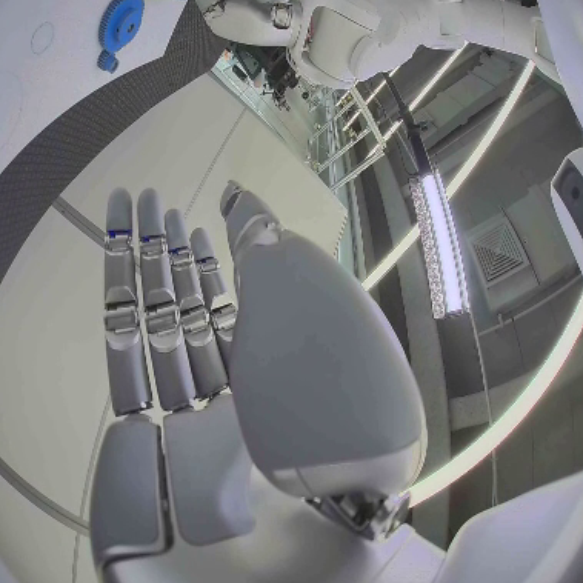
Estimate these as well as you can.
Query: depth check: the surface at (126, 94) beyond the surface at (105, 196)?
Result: No
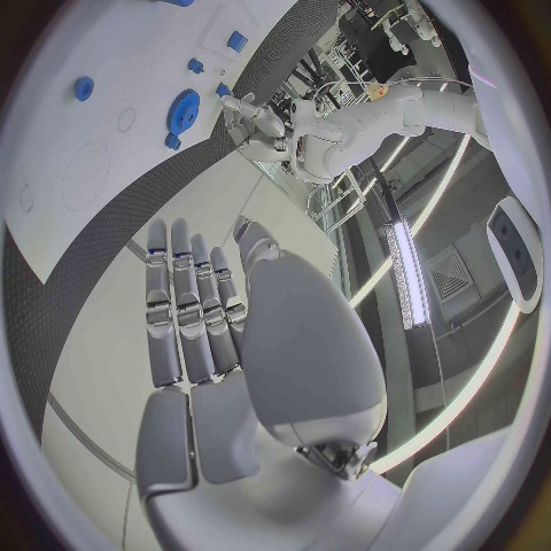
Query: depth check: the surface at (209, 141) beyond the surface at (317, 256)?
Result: No
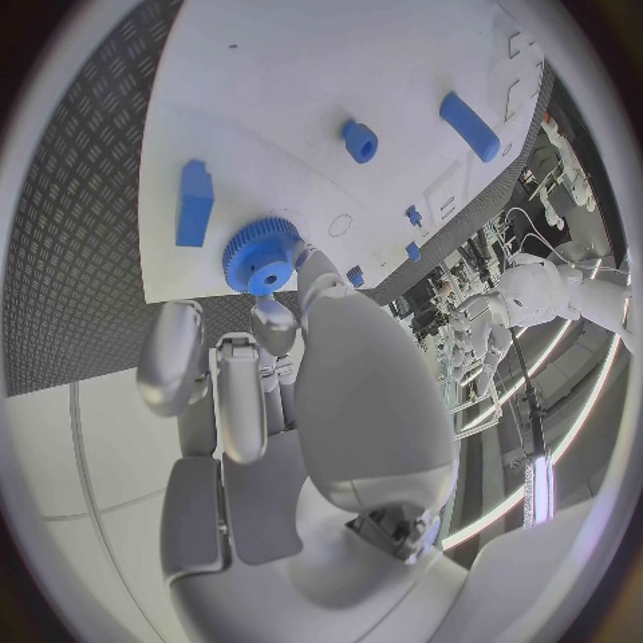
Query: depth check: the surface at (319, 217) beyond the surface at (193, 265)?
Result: Yes
